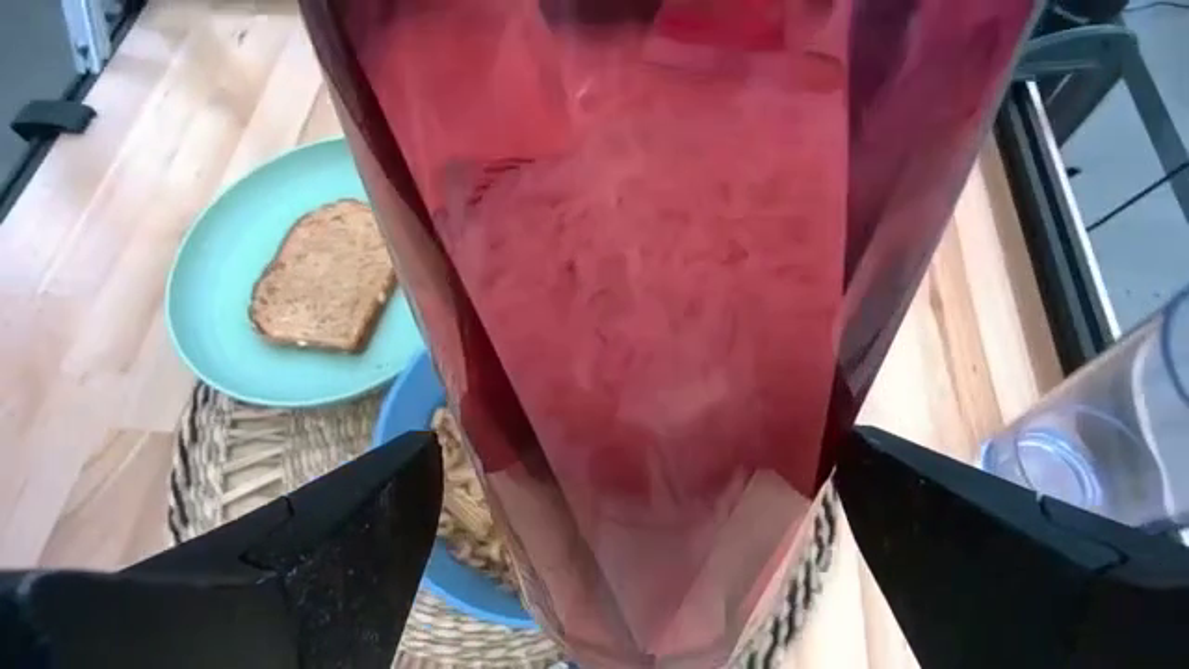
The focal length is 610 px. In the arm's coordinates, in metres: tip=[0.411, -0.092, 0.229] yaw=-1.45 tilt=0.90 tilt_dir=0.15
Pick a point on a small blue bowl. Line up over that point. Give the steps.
Small blue bowl: pixel (459, 586)
Spot straight below the gripper: (648, 441)
Offset right in the image ≈ -0.070 m
Offset up in the image ≈ 0.000 m
Image right, in the arm's axes = (cos(yaw), sin(yaw)) = (cos(-1.45), sin(-1.45)) = (0.121, -0.993)
Image up, in the arm's axes = (-sin(yaw), cos(yaw)) = (0.993, 0.121)
Move = offset right × image right + offset up × image up = -0.070 × (0.121, -0.993) + 0.000 × (0.993, 0.121) = (-0.008, 0.070) m
New position = tip + move = (0.411, -0.092) + (-0.008, 0.070) = (0.403, -0.022) m
Length of the move = √((-0.008)² + 0.070²) = 0.070 m
Already lined up (within 0.02 m)? 0.070 ≥ 0.02, so no
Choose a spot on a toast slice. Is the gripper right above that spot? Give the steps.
Toast slice: pixel (324, 288)
Spot straight below the gripper: (648, 441)
Offset right in the image ≈ -0.183 m
Offset up in the image ≈ 0.176 m
Image right, in the arm's axes = (cos(yaw), sin(yaw)) = (cos(-1.45), sin(-1.45)) = (0.121, -0.993)
Image up, in the arm's axes = (-sin(yaw), cos(yaw)) = (0.993, 0.121)
Move = offset right × image right + offset up × image up = -0.183 × (0.121, -0.993) + 0.176 × (0.993, 0.121) = (0.153, 0.203) m
New position = tip + move = (0.411, -0.092) + (0.153, 0.203) = (0.564, 0.111) m
Length of the move = √(0.153² + 0.203²) = 0.254 m
Lined up (within 0.02 m)? 0.254 ≥ 0.02, so no
